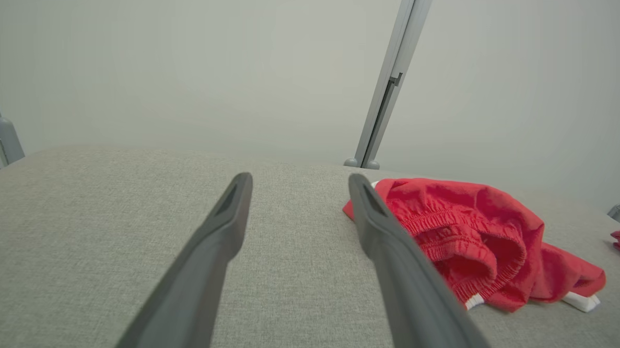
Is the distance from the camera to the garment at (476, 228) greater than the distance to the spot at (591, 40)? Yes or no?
No
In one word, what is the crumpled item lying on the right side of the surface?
Garment
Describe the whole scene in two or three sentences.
Two grey gripper fingers reach over a flat, speckled grey surface. A crumpled red garment with white parts lies on the right, and a bit of something else red shows at the right edge. Behind the surface is a plain pale wall with a slanted metal post in front of it.
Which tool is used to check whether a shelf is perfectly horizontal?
A spirit level
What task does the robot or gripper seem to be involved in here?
Handling or folding clothes
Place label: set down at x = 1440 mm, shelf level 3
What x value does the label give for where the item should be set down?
1440 mm
